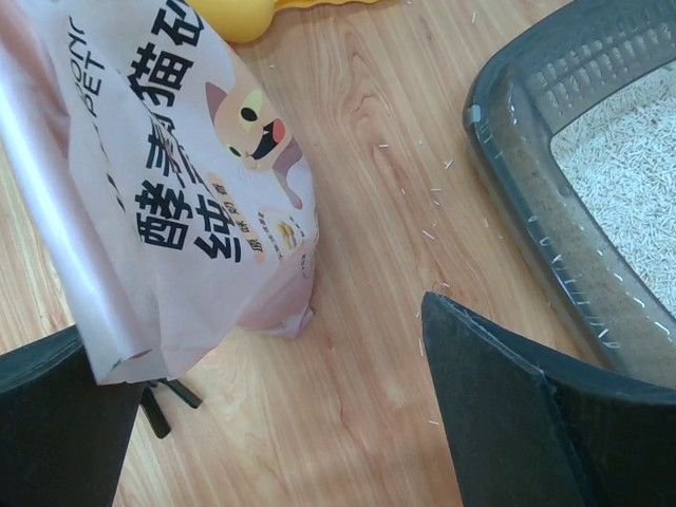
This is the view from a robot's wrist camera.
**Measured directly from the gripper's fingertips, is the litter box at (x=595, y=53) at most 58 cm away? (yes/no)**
yes

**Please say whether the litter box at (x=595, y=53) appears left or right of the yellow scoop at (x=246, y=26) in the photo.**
right

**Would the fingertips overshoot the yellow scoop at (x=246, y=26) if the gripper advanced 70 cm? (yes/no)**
yes

